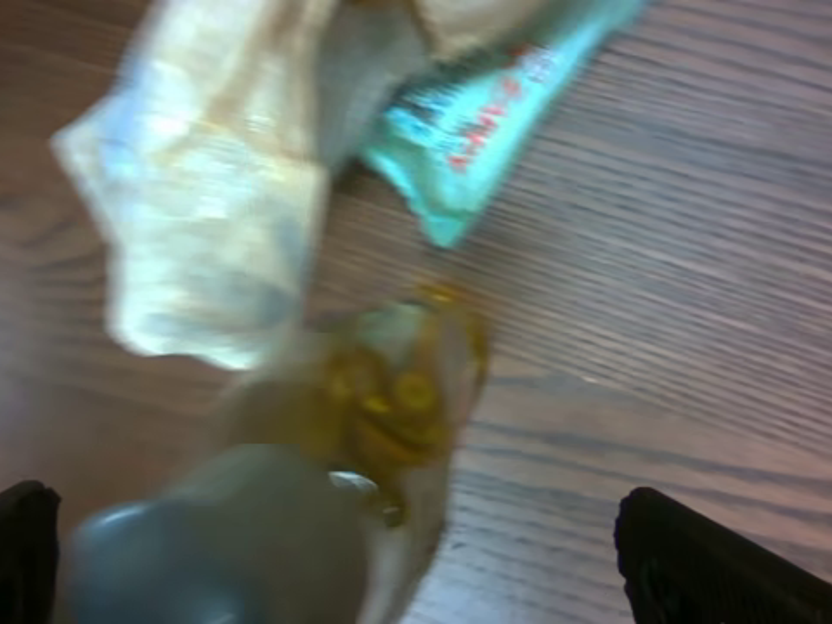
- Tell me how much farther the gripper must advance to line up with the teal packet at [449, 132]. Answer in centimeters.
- 11.0 cm.
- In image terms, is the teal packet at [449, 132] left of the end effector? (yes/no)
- No.
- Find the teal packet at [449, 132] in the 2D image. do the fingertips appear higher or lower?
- Lower.
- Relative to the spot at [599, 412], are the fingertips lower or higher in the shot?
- Lower.
